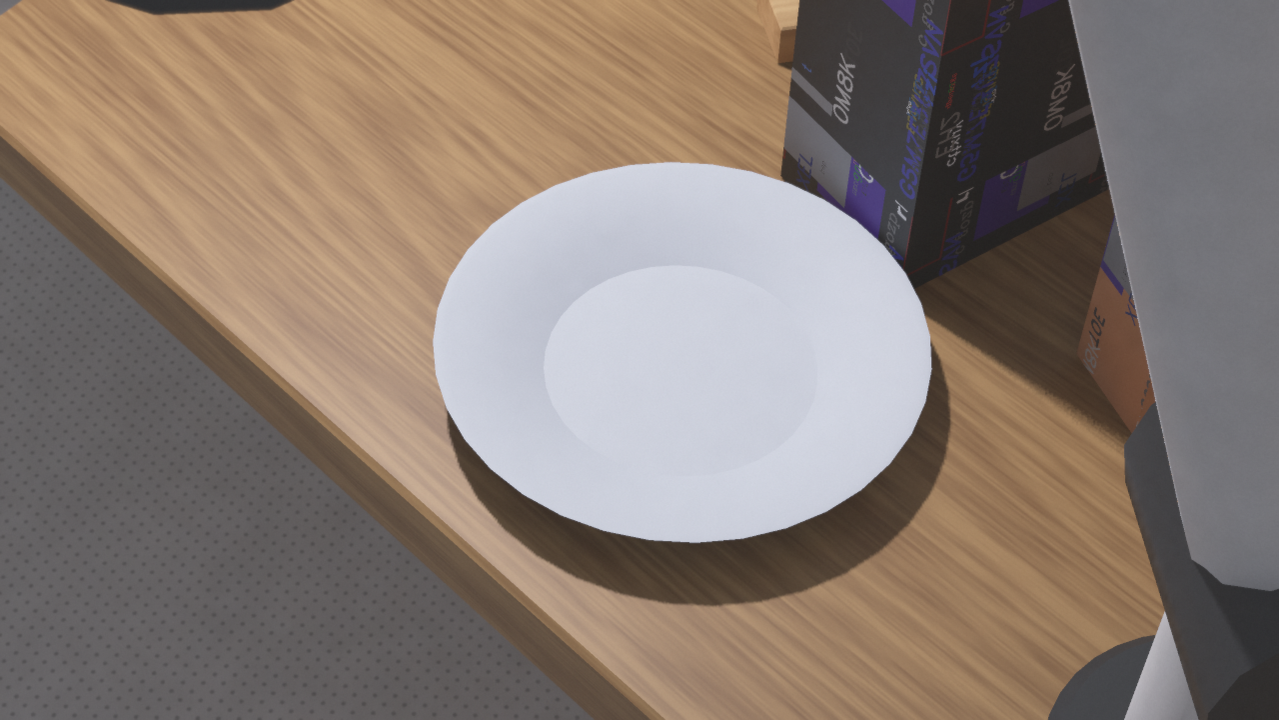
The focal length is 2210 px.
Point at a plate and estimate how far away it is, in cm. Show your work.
Pixel: (681, 352)
Edge pixels: (434, 338), (931, 366)
Size in the image = √((931 - 434)² + (366 - 338)²) = 498 px
True size ≈ 14.7 cm
Distance = focal length · true size / size in the image = 2210 · 14.7 / 498 = 65.2 cm
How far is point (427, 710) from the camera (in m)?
1.37
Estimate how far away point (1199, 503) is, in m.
0.44
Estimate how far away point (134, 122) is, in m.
0.73
